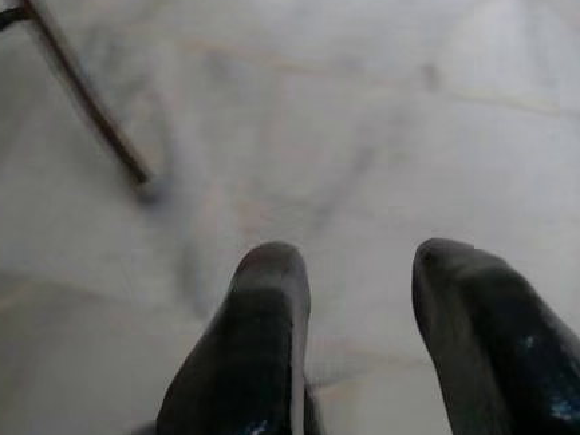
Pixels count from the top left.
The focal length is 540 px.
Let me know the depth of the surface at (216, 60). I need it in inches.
Roughly 28.9 inches

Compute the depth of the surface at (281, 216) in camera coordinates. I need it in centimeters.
Roughly 65.4 centimeters

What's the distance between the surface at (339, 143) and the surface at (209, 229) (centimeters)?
Roughly 19.1 centimeters

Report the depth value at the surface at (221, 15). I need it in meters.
Roughly 0.764 meters

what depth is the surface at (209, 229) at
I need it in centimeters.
Roughly 66.1 centimeters

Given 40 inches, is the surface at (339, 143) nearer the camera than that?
Yes

